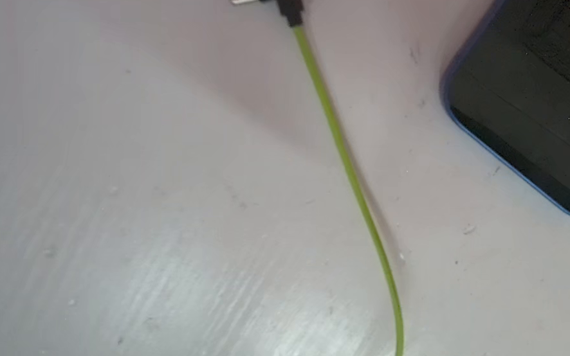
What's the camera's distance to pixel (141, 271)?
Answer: 155 mm
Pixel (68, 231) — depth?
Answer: 154 mm
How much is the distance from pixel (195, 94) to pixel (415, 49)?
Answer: 67 mm
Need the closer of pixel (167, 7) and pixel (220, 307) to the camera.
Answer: pixel (167, 7)
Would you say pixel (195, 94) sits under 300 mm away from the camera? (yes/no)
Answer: yes
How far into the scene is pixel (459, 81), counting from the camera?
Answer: 118 mm
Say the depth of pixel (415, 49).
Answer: 124 mm
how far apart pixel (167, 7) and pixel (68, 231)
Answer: 72 mm
